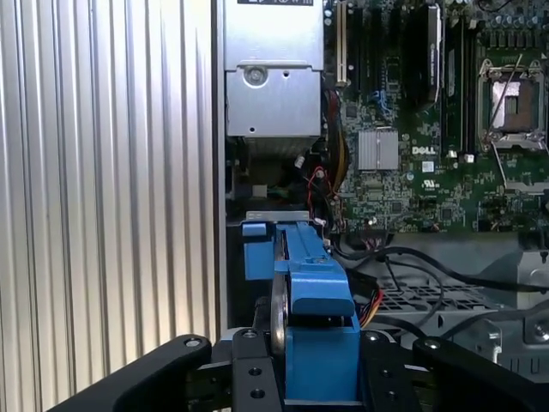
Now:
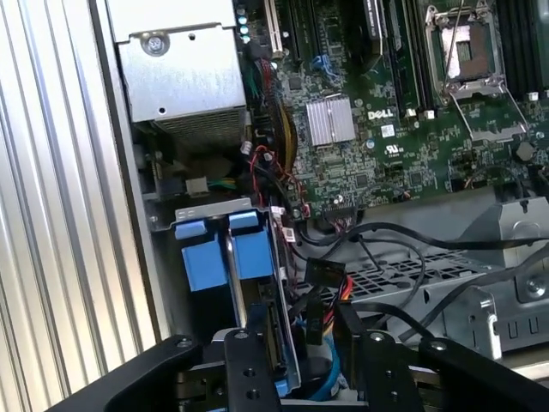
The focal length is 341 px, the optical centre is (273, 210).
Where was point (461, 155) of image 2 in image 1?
[491, 199]
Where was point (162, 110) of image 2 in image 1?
[252, 129]
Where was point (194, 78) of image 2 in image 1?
[282, 108]
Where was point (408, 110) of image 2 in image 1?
[450, 151]
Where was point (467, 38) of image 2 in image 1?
[516, 93]
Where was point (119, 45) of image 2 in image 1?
[227, 72]
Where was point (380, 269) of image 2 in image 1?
[400, 289]
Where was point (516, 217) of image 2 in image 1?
[535, 265]
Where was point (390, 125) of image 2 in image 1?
[431, 162]
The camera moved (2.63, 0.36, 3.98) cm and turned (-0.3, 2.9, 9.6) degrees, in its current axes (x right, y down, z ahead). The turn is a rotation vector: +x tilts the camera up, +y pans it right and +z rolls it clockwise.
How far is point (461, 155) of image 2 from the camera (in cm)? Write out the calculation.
Match in image 1: (491, 199)
Lens distortion: small
Without the rotation = (491, 199) rotated by (0.3, -2.9, -9.6) degrees = (463, 164)
Shift in y = 164 − 155 = 9 px, too small to triangulate
Estimated depth ≈ 35.8 cm
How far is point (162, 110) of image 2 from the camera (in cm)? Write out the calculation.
Match in image 1: (252, 129)
Lens distortion: small
Without the rotation = (252, 129) rotated by (0.3, -2.9, -9.6) degrees = (221, 133)
Shift in x = 221 − 162 = 59 px
Pixels from centre = 221 − 273 = -52 px
Depth = (focal length × move right − pixels from centre × move ahead) ÷ shift = (341 × 2.63 − (-52) × 3.98) ÷ 59 = (896.83 − (-206.96)) ÷ 59 = 1103.79 ÷ 59 = 18.7 cm
